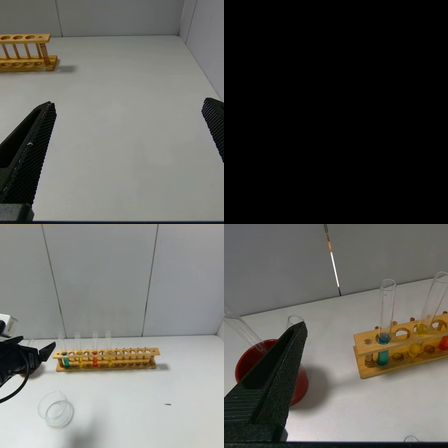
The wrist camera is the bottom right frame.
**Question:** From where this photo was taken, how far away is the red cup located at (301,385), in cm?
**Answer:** Looks like 32.8cm.

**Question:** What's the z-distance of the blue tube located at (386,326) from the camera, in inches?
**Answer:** The blue tube located at (386,326) sits about 10.2in away.

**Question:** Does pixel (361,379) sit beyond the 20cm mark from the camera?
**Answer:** Yes

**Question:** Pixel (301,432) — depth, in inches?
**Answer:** Close to 12.6in.

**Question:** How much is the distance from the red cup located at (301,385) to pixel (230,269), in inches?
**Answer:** About 10.1in, straight-line.

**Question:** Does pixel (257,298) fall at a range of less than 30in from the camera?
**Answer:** Yes

